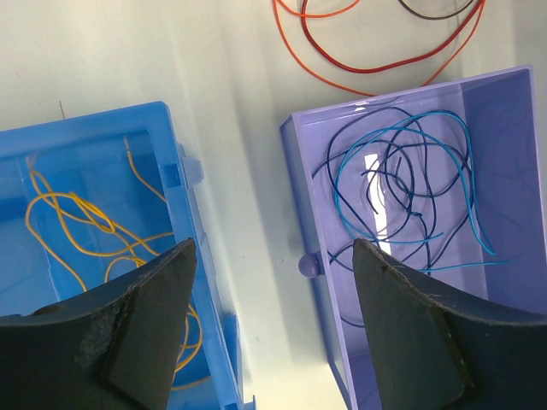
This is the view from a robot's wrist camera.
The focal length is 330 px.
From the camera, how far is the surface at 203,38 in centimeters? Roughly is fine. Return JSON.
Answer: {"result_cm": 26}
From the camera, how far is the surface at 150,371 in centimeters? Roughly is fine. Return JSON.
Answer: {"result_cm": 10}
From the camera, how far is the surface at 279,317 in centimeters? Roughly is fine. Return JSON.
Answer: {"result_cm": 30}
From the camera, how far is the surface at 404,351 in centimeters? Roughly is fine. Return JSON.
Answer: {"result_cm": 9}
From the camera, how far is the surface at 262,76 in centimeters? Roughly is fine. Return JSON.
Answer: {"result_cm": 27}
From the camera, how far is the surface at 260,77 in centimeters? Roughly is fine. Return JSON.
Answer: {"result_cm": 27}
